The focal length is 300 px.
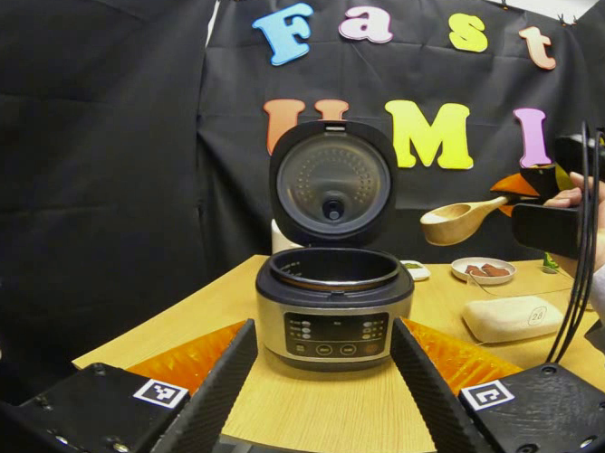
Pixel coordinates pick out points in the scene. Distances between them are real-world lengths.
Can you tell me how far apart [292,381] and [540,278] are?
0.762 metres

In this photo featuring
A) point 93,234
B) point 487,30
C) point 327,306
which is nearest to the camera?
point 327,306

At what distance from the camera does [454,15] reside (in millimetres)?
798

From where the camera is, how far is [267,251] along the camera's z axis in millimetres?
1108

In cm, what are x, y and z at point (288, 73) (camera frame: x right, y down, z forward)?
(-7.3, -68.4, 99.8)

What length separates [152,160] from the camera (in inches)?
34.10

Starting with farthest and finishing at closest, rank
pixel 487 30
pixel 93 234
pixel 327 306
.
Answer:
pixel 487 30 → pixel 93 234 → pixel 327 306

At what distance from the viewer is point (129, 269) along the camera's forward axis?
83.0 cm

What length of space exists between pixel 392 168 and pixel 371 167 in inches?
1.40

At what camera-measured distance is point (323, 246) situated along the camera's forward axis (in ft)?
1.733

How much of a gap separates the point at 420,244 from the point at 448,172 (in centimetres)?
33.5

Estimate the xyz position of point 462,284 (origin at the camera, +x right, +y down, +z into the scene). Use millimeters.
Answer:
(421, 188, 677)

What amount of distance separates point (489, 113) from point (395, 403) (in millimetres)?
1166

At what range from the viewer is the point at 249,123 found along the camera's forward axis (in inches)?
40.53

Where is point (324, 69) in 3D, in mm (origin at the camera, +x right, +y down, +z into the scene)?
(71, -701, 978)

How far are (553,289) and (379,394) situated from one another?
0.601 m

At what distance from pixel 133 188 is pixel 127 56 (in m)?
0.507

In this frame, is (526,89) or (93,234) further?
(526,89)

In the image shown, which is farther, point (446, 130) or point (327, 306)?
point (446, 130)

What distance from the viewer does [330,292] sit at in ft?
1.123

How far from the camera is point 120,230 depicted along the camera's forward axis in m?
0.794

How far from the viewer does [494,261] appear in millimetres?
764

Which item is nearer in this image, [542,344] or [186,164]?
[542,344]
